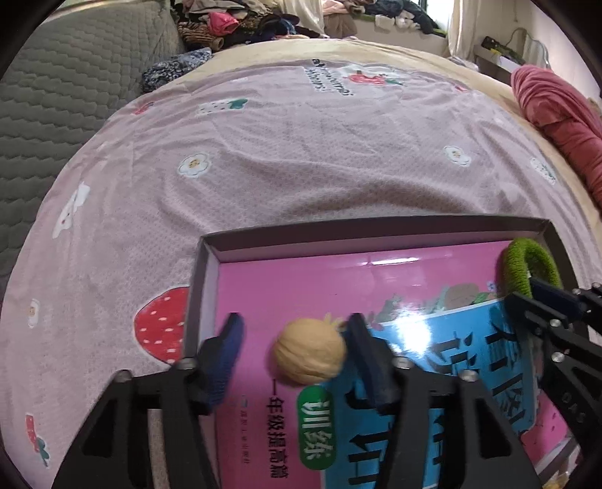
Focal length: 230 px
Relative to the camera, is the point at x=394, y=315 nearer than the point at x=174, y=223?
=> Yes
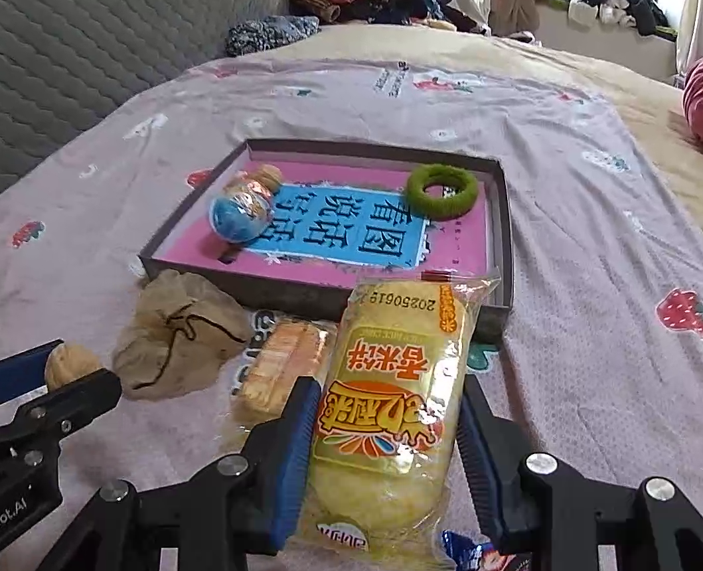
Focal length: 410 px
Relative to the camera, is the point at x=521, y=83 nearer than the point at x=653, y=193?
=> No
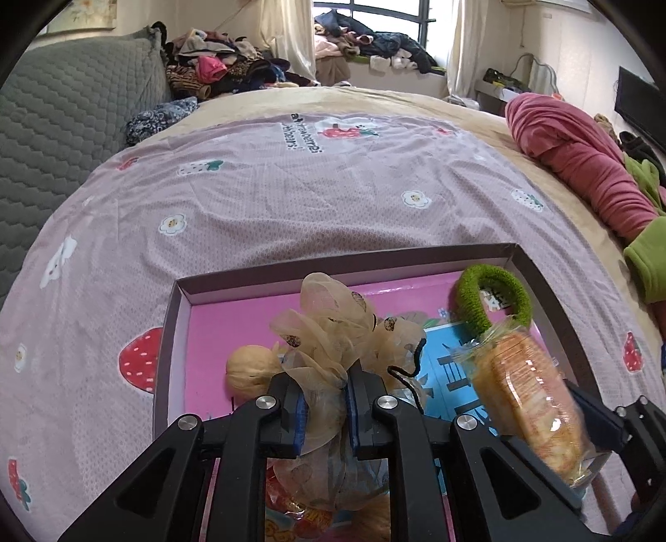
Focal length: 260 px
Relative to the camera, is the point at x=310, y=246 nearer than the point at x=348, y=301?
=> No
